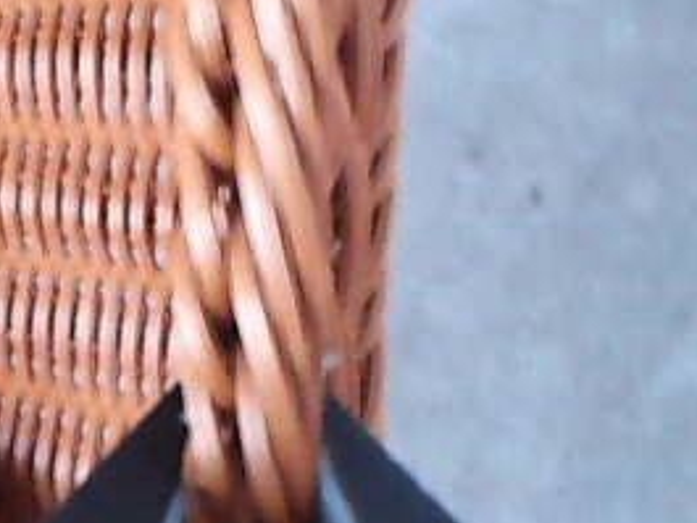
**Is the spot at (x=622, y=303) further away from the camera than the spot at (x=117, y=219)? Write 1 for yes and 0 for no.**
1

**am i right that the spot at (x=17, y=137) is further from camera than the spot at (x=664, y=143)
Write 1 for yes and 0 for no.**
0

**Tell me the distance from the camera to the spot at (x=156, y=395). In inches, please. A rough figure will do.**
Approx. 7 inches

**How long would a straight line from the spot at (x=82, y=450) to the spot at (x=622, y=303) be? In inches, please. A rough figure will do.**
Approx. 9 inches

